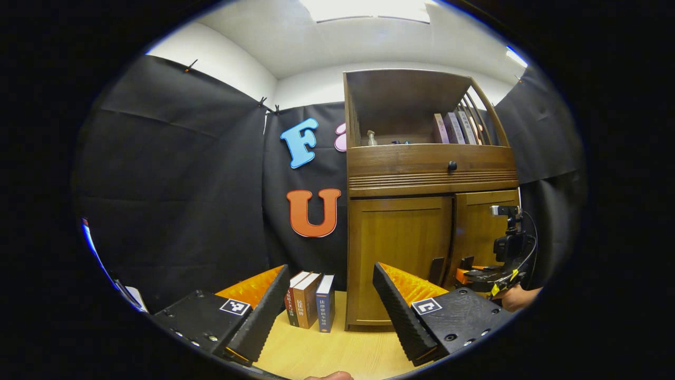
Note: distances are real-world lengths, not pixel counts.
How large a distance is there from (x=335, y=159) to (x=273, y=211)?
1.553 ft

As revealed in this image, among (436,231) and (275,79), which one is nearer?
(436,231)

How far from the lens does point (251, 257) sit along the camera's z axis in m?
0.726

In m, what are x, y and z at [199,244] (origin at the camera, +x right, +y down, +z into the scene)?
(-0.594, 0.259, 0.522)

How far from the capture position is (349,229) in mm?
406

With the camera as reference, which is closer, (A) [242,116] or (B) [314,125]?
(A) [242,116]

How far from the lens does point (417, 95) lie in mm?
584

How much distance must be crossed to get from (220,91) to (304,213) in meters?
0.931

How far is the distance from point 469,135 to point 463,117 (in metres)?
0.109

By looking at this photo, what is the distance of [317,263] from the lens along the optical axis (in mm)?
864

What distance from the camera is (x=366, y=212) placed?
396mm

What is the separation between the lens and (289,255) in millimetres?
894

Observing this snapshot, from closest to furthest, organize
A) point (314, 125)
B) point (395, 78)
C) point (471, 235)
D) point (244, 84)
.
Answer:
point (471, 235), point (395, 78), point (314, 125), point (244, 84)

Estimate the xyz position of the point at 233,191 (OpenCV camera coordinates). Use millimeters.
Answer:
(-495, -2, 712)

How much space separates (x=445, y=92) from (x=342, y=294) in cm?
124.9

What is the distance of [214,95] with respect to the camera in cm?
56.4

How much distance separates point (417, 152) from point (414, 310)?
0.400 m

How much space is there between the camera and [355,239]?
0.402m

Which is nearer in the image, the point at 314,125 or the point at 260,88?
the point at 314,125

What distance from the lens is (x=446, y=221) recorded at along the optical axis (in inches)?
13.79

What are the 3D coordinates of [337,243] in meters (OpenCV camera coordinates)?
(0.007, 0.304, 0.843)

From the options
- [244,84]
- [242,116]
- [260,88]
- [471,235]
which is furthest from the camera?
[260,88]

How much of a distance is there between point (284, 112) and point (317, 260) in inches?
43.34
